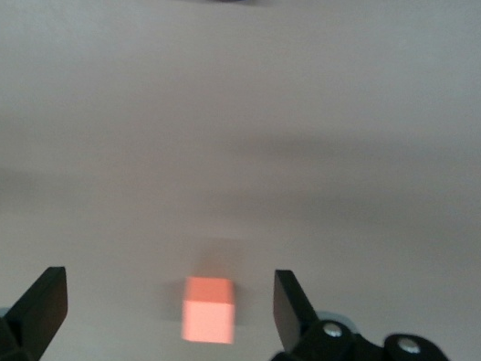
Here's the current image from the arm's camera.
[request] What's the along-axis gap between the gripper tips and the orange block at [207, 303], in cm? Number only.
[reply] 29.2
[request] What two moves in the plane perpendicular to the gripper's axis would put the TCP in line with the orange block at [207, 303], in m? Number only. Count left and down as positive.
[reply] [-0.028, 0.186]
